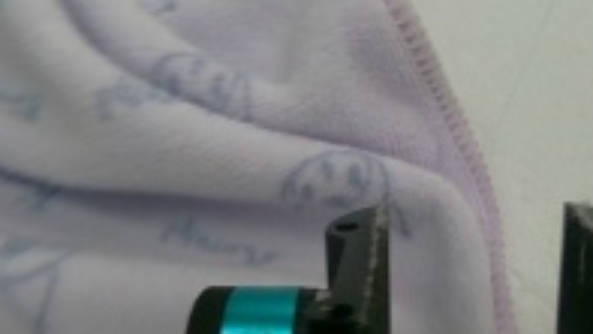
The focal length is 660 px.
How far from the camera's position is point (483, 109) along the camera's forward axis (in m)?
0.170

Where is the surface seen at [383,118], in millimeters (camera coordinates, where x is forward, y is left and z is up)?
(139, -19, 10)

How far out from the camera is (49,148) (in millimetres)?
160

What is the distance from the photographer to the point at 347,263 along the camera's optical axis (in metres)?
0.084

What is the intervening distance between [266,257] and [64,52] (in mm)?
69

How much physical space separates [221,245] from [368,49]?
5.3cm

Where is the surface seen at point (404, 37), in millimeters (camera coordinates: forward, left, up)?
(145, -24, 28)

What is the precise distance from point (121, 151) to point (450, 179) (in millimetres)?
69

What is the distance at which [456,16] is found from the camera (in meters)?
0.197

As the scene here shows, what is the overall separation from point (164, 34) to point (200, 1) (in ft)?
0.050

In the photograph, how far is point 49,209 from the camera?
0.160 meters

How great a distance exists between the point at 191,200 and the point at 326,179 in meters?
0.036

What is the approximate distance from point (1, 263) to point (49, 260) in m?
0.010

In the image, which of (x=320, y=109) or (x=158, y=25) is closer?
(x=320, y=109)

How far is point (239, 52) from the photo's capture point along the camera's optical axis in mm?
173

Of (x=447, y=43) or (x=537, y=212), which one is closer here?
(x=537, y=212)

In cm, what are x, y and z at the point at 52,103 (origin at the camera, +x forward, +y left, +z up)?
(16.1, 5.4, 1.4)

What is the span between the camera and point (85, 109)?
0.499ft

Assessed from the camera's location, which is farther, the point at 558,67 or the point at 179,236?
the point at 558,67

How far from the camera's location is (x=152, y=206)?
0.154 m

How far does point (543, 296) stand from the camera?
0.424 feet
